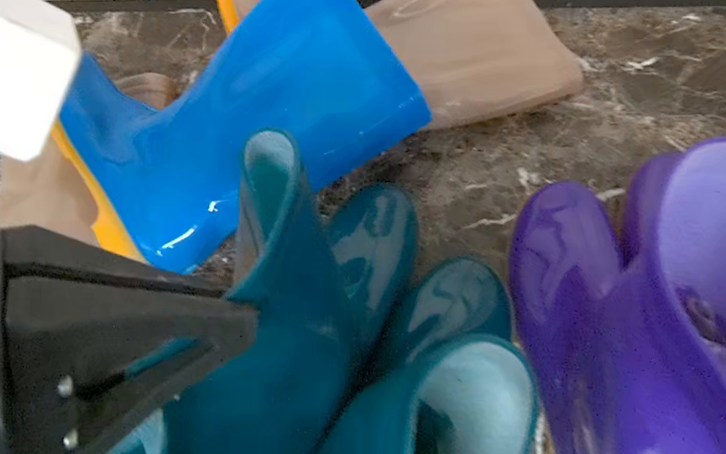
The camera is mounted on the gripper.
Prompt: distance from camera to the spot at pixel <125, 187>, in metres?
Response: 0.45 m.

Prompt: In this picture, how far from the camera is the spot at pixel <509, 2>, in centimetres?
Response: 51 cm.

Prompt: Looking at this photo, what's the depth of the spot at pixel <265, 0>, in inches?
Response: 18 in.

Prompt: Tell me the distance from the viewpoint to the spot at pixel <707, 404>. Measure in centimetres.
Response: 18 cm.

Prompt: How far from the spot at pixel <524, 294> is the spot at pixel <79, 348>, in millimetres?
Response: 322 mm.

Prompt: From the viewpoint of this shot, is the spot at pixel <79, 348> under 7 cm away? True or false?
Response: False.

